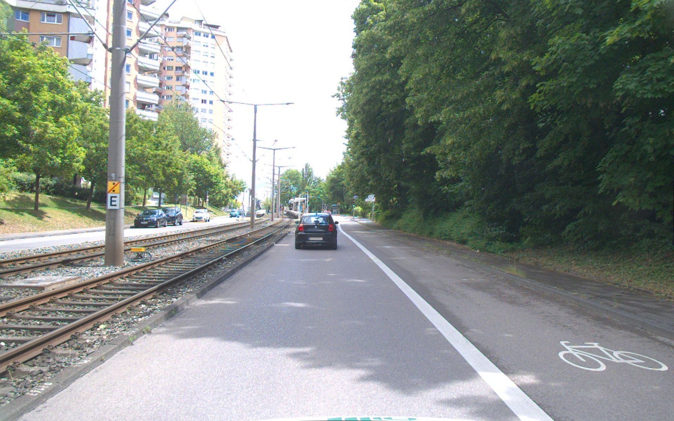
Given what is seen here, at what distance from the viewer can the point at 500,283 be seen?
12342 millimetres

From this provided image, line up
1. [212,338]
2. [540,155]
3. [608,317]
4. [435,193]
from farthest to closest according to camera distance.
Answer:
1. [435,193]
2. [540,155]
3. [608,317]
4. [212,338]

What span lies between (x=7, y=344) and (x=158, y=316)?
5.82 feet

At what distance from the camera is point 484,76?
1613 centimetres

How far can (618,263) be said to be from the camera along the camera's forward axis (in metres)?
13.5

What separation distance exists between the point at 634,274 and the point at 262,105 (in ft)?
130

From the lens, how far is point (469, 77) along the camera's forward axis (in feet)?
60.3

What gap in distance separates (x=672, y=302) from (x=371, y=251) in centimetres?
1352

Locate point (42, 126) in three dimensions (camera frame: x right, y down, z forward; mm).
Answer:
(-16612, -4251, 31355)

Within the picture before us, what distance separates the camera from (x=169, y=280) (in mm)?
12890

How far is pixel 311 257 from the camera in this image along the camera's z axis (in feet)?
61.4

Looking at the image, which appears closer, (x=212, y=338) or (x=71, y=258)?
(x=212, y=338)

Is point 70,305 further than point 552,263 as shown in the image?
No

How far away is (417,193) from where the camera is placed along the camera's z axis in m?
35.5

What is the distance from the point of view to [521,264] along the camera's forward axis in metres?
15.8

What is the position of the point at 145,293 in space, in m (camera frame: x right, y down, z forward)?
(-3.40, 1.43, 9.80)

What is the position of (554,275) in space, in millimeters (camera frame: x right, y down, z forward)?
(4848, 1494, 12942)

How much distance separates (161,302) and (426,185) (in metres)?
23.3

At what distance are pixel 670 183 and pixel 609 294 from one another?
149 inches

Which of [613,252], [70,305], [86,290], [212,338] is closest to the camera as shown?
[212,338]

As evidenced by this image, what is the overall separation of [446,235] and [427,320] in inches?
794

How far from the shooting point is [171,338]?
6.68 meters

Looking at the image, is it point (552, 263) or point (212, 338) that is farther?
point (552, 263)
